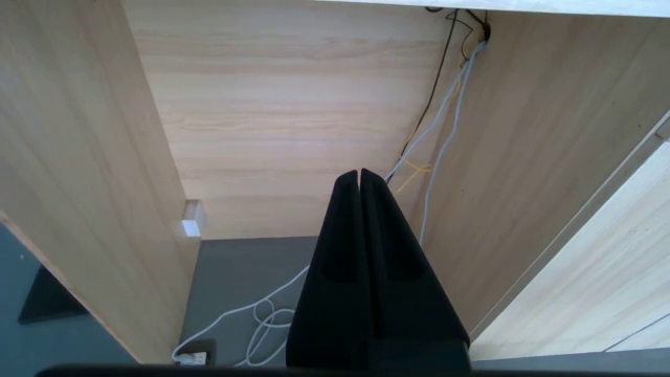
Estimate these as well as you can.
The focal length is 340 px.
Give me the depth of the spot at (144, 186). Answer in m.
It's 0.771 meters away.

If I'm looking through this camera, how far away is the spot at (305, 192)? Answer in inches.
The depth is 42.5 inches.

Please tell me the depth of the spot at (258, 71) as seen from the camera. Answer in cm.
Approximately 78.5 centimeters.

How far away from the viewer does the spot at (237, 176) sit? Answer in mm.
The spot at (237, 176) sits about 1002 millimeters away.

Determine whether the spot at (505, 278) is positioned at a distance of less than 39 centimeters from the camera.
no

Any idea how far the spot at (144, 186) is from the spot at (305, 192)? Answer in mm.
451 millimeters or so.

